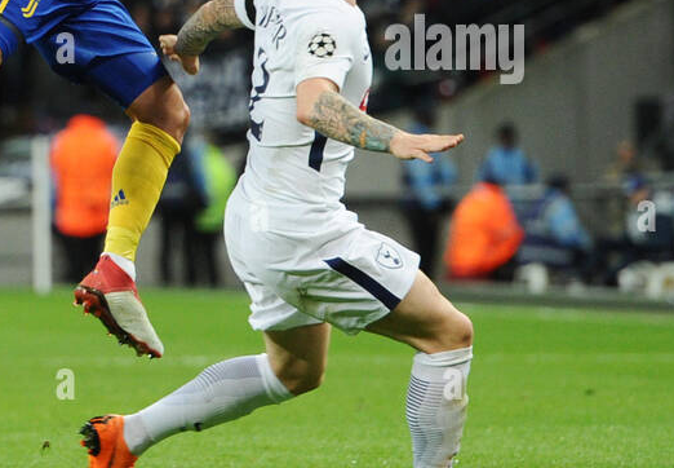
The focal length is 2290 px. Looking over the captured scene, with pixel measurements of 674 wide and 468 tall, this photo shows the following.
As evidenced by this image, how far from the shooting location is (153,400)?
1312 centimetres

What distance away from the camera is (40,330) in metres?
19.0

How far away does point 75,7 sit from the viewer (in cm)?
842

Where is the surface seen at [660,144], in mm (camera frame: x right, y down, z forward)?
(3375, -932, 23765)

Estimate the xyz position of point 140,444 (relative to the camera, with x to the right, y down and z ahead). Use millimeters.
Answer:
(-661, 705, 7808)

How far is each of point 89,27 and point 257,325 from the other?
160 cm

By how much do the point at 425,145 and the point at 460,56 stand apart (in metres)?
18.9

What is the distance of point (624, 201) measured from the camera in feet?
76.7

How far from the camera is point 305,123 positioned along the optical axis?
22.7ft

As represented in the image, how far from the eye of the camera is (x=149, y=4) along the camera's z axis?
2729 centimetres

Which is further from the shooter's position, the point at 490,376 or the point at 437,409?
the point at 490,376

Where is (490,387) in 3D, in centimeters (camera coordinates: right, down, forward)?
(91, 91, 1363)

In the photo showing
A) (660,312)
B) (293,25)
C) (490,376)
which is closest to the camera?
(293,25)

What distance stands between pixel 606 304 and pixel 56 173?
22.3ft

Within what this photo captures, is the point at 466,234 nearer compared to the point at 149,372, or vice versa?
the point at 149,372

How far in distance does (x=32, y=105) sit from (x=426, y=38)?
5619 millimetres

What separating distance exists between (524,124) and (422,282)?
19.0 m

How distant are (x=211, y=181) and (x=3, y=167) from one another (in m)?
3.13

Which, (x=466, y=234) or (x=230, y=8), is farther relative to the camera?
(x=466, y=234)

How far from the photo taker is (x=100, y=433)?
25.4ft

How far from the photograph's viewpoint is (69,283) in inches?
1022

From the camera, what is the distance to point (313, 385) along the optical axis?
25.5 ft

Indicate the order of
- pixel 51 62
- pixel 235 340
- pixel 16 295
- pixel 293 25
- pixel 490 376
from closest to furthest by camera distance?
pixel 293 25 → pixel 51 62 → pixel 490 376 → pixel 235 340 → pixel 16 295
